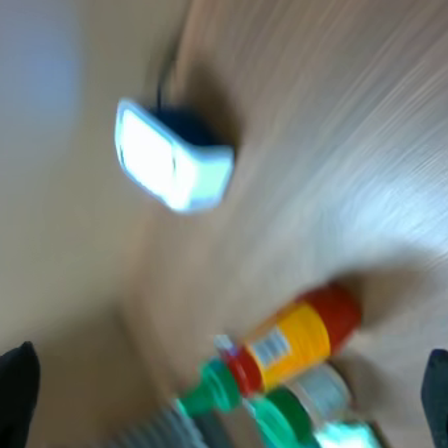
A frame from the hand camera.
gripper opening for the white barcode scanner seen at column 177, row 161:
10.8 centimetres
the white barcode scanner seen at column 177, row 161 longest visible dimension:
15.7 centimetres
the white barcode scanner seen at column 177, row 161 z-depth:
46.2 centimetres
